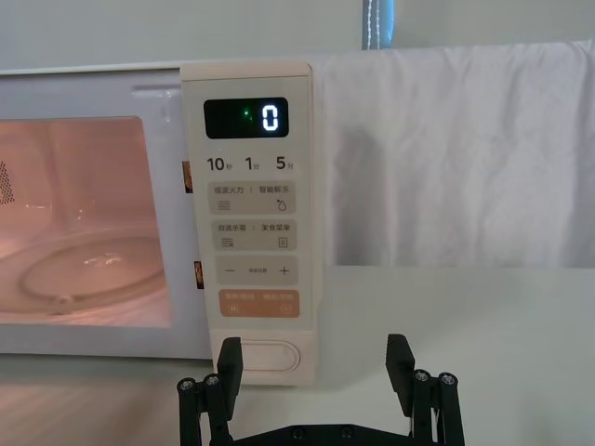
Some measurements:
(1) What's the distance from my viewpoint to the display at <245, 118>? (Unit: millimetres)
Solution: 229 mm
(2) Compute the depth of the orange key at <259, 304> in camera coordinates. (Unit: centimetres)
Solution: 26.9 cm
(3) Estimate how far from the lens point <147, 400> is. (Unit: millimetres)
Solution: 295 mm
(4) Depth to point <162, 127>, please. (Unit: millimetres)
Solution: 236 mm
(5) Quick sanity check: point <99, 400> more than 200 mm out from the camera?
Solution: yes
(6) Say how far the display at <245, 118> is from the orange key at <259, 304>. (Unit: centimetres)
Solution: 13.1 cm
